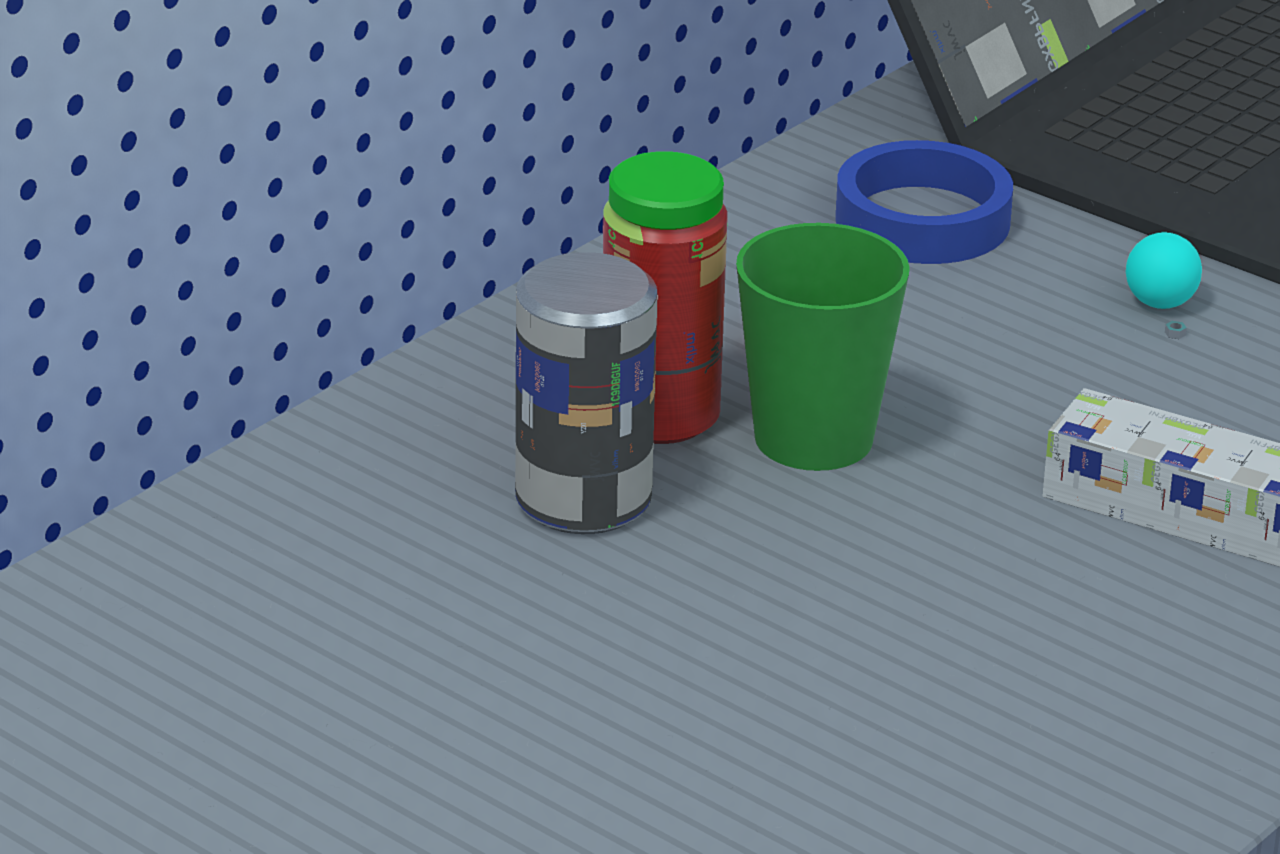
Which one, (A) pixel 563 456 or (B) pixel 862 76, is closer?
(A) pixel 563 456

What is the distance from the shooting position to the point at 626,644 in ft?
5.88

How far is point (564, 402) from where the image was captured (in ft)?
5.99

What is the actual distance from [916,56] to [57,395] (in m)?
0.51

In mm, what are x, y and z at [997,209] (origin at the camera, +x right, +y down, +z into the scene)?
(192, -117, 2098)

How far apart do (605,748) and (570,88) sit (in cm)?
74.3

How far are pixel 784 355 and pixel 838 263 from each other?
7.5 centimetres

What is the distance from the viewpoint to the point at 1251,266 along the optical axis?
2089 millimetres

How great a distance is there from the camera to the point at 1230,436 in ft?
6.17

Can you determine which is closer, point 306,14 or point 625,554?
point 625,554

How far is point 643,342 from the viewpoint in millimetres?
1824

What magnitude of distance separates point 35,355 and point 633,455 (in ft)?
1.33

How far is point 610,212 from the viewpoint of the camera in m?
1.89

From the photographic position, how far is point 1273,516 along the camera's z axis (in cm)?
184.5

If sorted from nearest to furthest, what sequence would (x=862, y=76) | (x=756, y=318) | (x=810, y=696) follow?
(x=810, y=696) → (x=756, y=318) → (x=862, y=76)

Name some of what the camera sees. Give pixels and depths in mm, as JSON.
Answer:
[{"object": "cup", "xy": [819, 339], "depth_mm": 1869}, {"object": "ball", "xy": [1163, 270], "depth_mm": 2035}]

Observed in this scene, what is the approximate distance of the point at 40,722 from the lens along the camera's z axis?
1734mm

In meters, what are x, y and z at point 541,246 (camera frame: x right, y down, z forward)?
(-0.061, -0.112, 2.419)
